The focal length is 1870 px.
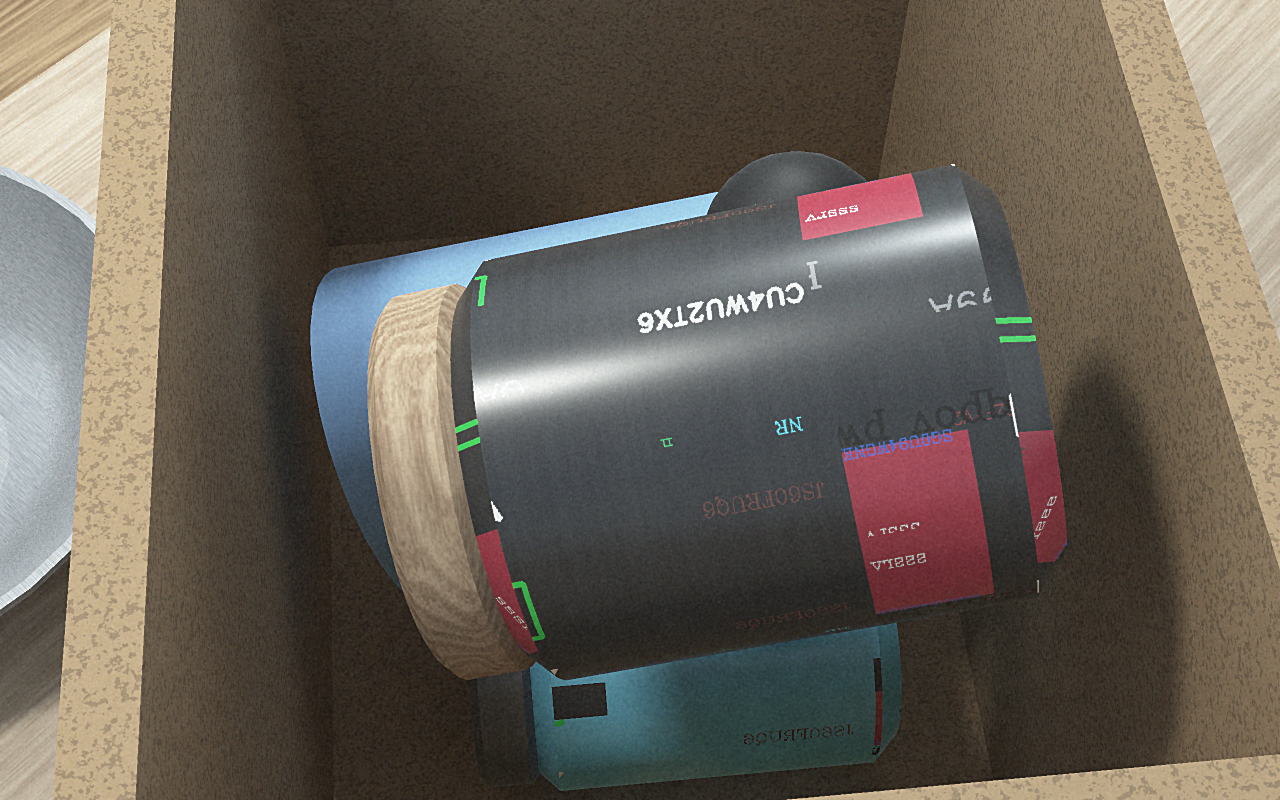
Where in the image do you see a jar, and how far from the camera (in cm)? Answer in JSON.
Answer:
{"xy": [719, 433], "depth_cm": 30.4}

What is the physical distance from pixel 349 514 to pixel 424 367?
0.234 m

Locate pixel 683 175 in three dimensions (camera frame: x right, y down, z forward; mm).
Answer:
(14, -70, 585)

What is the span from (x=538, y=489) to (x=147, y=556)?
63mm

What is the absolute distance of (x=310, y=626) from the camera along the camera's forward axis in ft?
1.576

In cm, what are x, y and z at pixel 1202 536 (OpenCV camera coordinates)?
(9.8, 2.4, 32.6)

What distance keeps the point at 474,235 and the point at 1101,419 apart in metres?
0.271

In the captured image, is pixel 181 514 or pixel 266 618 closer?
pixel 181 514

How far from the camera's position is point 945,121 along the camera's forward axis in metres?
0.496

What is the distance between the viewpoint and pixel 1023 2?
41.2 centimetres

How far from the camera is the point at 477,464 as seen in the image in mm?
310

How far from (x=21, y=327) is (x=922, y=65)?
28.1cm

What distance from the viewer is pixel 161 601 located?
0.988 ft

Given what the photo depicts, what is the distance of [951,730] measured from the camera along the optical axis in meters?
0.510

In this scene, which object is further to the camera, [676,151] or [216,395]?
[676,151]

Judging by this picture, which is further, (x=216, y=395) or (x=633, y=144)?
(x=633, y=144)

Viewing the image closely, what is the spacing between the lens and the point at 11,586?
0.514m

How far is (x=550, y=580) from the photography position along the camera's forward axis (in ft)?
1.024
